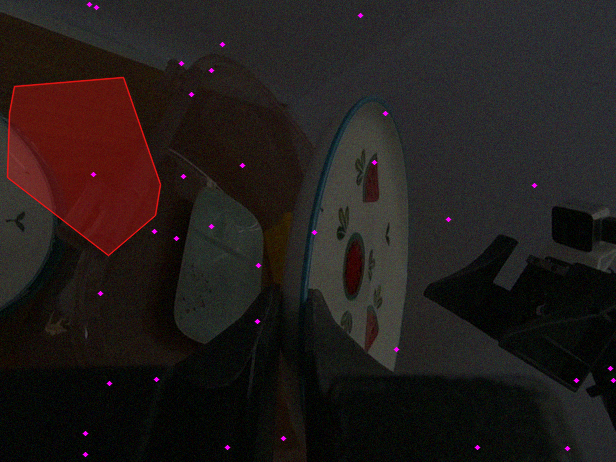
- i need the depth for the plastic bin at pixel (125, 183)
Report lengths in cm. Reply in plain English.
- Maybe 26.3 cm.
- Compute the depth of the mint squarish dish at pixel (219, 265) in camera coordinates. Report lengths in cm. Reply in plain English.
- 51.5 cm from the camera.
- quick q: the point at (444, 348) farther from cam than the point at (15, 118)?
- Yes.
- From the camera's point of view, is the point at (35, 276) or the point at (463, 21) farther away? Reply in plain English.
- The point at (463, 21) is further.
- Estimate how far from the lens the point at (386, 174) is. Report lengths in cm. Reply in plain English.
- Depth: 26.7 cm.
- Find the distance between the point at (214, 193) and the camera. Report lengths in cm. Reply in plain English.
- It's roughly 53.0 cm from the lens.
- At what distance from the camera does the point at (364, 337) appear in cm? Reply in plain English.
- Approximately 25.7 cm.
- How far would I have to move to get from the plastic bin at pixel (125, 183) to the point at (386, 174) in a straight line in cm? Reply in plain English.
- That's roughly 18.5 cm.
